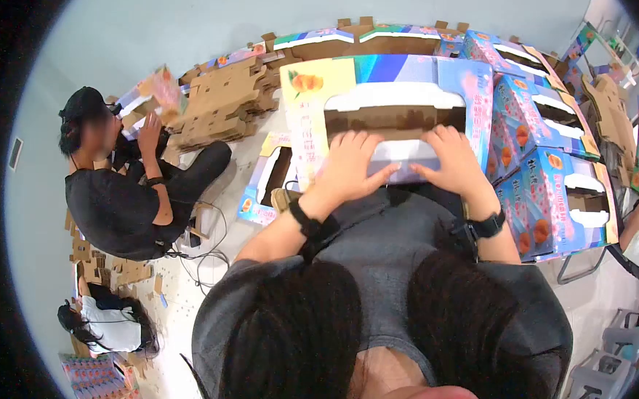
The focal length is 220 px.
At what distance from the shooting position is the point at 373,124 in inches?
17.31

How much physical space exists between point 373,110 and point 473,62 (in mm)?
232

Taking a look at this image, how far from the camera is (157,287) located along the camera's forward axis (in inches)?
39.98

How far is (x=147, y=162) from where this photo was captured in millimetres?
634

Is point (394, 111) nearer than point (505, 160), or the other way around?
point (394, 111)

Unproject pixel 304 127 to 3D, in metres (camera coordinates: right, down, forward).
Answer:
(-0.029, -0.129, 0.383)

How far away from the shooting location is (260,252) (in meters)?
0.36

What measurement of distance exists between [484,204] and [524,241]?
304 millimetres

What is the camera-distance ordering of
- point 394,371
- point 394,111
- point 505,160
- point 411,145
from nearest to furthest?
point 394,371 → point 411,145 → point 394,111 → point 505,160

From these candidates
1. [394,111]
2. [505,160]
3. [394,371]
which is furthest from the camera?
[505,160]

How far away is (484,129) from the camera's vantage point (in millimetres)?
330

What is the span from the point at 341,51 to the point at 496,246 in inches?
52.82

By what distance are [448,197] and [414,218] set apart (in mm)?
81

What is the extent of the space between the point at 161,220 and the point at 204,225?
467 mm

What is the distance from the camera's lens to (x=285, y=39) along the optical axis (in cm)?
107.9

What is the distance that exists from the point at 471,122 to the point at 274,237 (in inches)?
16.26

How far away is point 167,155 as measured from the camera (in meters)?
1.26

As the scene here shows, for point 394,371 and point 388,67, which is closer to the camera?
point 394,371

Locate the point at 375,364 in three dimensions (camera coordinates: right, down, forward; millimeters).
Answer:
(45, 146, 153)

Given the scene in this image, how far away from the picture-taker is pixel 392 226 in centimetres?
38.8

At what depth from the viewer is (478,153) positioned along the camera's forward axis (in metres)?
0.36

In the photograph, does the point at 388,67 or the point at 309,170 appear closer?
the point at 388,67

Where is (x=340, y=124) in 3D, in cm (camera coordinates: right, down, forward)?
(4.3, -16.0, 45.6)
